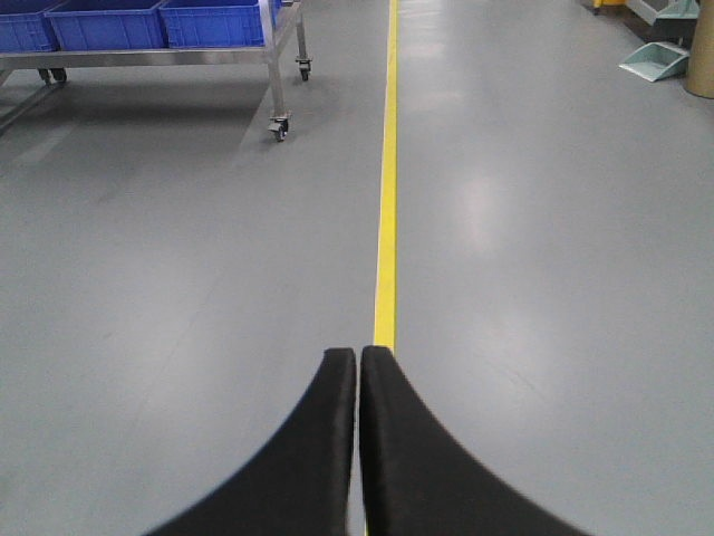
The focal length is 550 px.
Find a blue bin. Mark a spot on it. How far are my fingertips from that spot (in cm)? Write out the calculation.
Where the fingertips would meet: at (356, 387), depth ≈ 12.0 cm
Blue bin: at (87, 25), depth ≈ 232.5 cm
Forward = object depth − fingertip depth = 232.5 − 12.0 = 220.5 cm
Right of the fingertips ≈ -112.6 cm
Down from the fingertips ≈ -97.6 cm
Straight-line distance = √(forward² + right² + down²) = √(220.5² + (-112.6)² + (-97.6)²) = 266.1 cm
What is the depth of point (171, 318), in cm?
159.7
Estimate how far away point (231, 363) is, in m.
1.45
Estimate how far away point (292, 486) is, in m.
0.07
